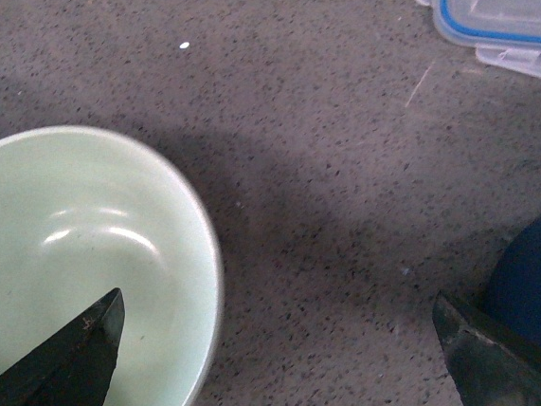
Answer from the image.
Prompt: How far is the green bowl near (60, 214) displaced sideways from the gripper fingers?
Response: Estimate: 4 inches left.

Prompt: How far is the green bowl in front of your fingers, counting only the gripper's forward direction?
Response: 3 inches along the approach axis.

